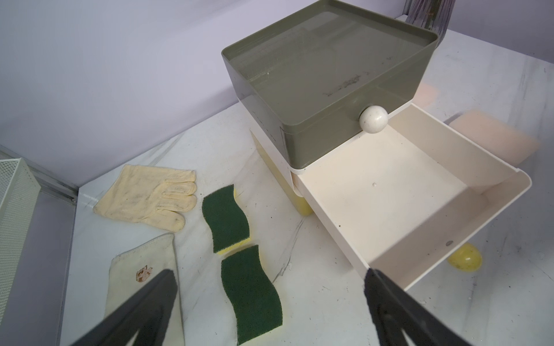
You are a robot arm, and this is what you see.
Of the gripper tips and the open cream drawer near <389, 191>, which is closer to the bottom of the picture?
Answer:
The gripper tips are closer to the bottom edge than the open cream drawer near <389, 191>.
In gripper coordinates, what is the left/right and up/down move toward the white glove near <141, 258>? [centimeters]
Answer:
To line the gripper up with the white glove near <141, 258> in its own frame, it should move 25.0 cm to the left and 22.3 cm down.
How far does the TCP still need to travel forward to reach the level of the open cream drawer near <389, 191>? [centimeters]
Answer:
17.0 cm in the pointing direction.
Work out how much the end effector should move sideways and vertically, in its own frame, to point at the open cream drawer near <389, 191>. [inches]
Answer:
It's 6.5 in to the right and 2.4 in down in the gripper's frame.
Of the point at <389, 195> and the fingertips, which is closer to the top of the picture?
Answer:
The point at <389, 195> is nearer the top of the picture than the fingertips.
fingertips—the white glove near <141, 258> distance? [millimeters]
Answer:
Close to 390 mm.
